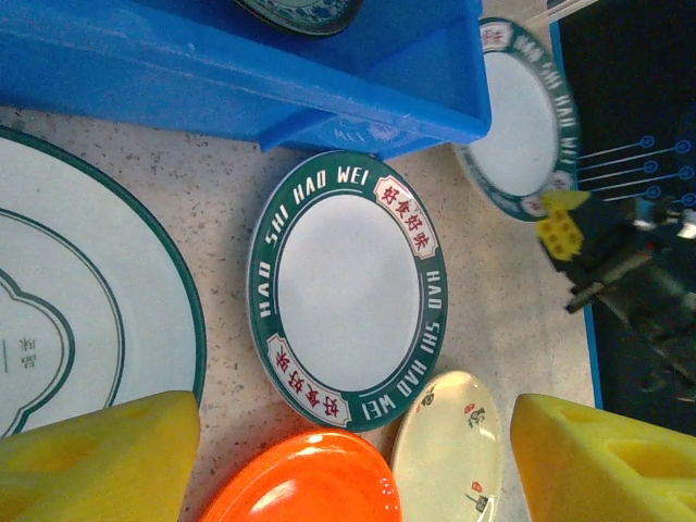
Camera distance of the orange plate @ (299, 479)?
=> 24.0 centimetres.
Compared with the spot at pixel (60, 334), is the cream plate @ (446, 457) farther from the camera? Return a boolean.
=> True
Compare the depth of the spot at pixel (201, 270) and the spot at pixel (410, 389); which is closer to the camera?
=> The spot at pixel (201, 270).
